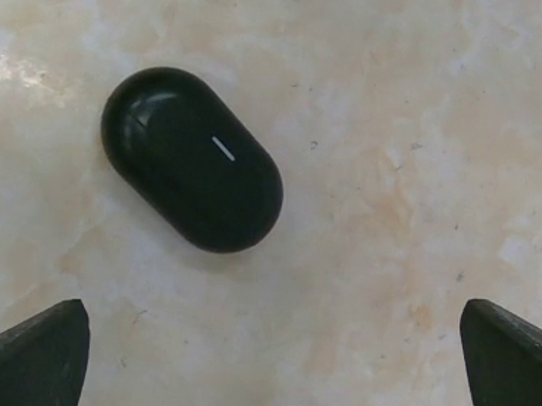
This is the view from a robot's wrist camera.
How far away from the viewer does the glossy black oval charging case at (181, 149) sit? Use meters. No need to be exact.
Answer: 0.19 m
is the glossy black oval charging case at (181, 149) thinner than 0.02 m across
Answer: No
